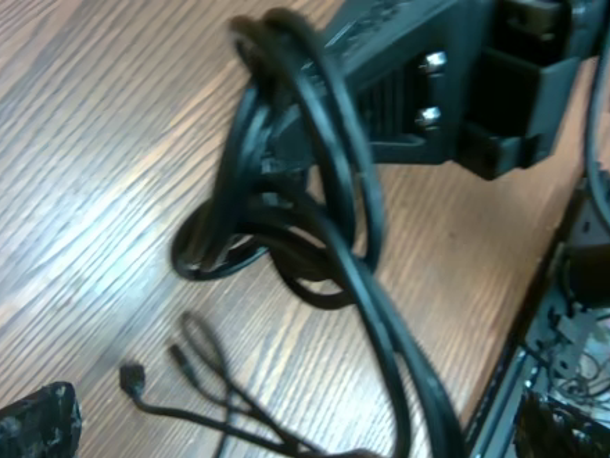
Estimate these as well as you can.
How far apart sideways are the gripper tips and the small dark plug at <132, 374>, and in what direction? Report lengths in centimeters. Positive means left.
+12.2
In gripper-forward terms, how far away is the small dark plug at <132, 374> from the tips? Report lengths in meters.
0.176
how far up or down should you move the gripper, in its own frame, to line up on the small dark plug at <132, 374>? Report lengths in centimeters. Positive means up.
-14.6
